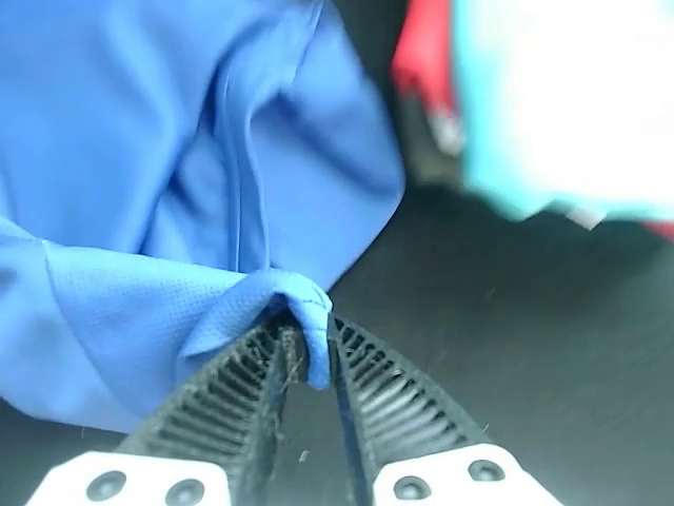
Query: Let me check the distance from the teal shirt near (x=569, y=95) to the red shirt near (x=421, y=54). Give it in m. Digits only.
Result: 0.055
Query: Is the spot at (x=370, y=104) at a shallower depth than the teal shirt near (x=569, y=95)? Write 1 for yes and 0 for no.
Result: 0
Query: how far is the spot at (x=440, y=112) from the blue shirt near (x=138, y=158) in real life
Give it in m. Digits only.
Result: 0.122
Query: How far does the red shirt near (x=421, y=54) lie from the point of view of this shot in m? Digits only.
Result: 0.180
